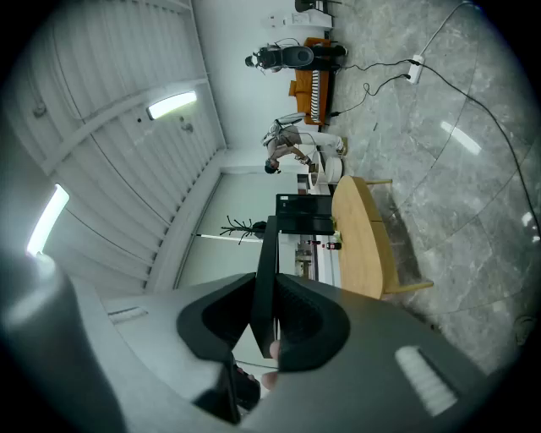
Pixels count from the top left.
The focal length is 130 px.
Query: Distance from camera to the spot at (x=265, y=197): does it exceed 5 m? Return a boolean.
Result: false
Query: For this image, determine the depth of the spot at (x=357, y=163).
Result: 1.39 m
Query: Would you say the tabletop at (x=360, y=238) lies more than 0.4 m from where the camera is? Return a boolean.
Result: true
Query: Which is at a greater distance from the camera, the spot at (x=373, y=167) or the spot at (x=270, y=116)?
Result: the spot at (x=270, y=116)
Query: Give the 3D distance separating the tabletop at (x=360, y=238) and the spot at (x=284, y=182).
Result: 2.18 m
